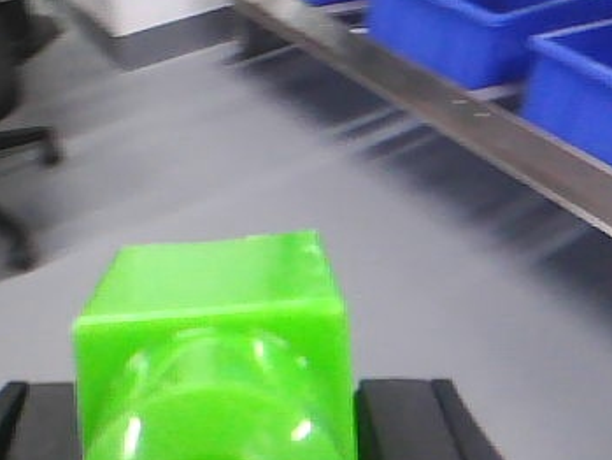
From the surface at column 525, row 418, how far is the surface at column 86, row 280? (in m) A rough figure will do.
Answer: around 0.83 metres
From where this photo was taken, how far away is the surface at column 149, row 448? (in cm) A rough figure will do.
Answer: around 8 centimetres
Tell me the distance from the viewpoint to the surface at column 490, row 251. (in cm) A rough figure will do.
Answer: around 181 centimetres
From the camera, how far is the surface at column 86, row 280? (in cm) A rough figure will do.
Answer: around 168 centimetres
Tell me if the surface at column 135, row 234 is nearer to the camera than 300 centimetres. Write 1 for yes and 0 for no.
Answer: 1
